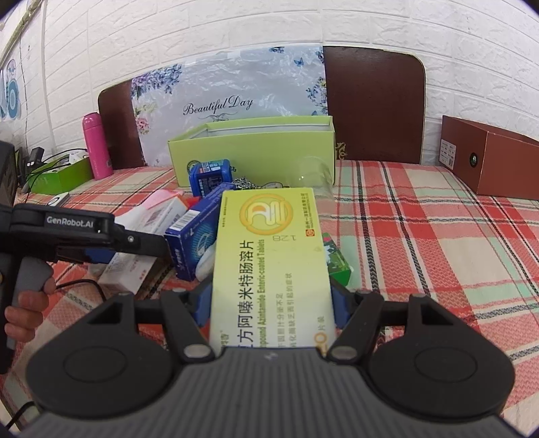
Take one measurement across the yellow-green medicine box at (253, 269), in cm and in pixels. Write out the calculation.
Actual span: about 5.9 cm
Opposite edges: (214, 271), (327, 266)
Span in pixels = sqrt((327 - 214)^2 + (271 - 266)^2) = 113 px
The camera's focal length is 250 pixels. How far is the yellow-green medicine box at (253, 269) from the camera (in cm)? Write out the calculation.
Depth = focal length * actual span / span in pixels = 250 * 5.9 / 113 = 13.1 cm
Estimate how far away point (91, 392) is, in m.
0.033
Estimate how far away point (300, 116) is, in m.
0.473
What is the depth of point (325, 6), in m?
0.371
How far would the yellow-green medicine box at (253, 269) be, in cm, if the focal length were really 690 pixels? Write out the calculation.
Depth = focal length * actual span / span in pixels = 690 * 5.9 / 113 = 36.0 cm
